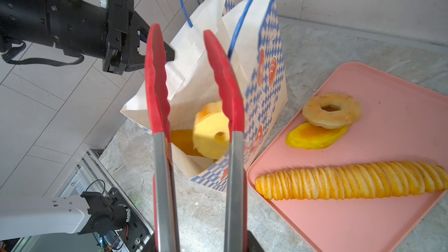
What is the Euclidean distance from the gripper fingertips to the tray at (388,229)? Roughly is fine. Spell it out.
four hundred fifteen millimetres
